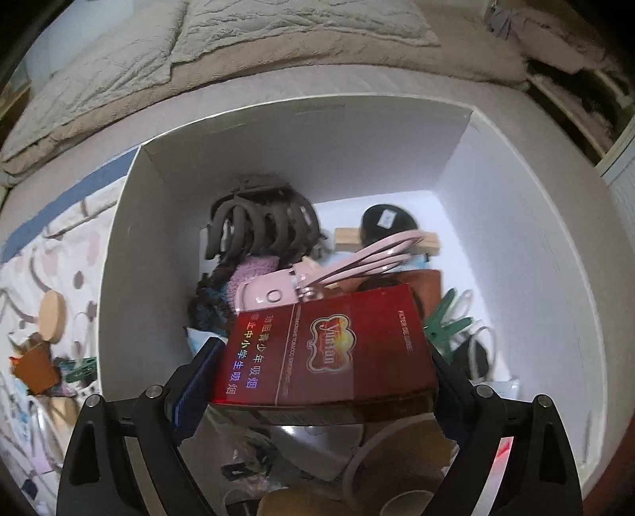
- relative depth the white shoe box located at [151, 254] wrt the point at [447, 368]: 43mm
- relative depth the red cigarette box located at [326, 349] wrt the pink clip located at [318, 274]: -50mm
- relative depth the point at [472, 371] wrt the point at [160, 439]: 95mm
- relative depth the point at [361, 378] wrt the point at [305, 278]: -67mm
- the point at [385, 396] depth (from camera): 69mm
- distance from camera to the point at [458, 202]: 204mm
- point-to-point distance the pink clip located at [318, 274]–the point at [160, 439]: 112mm
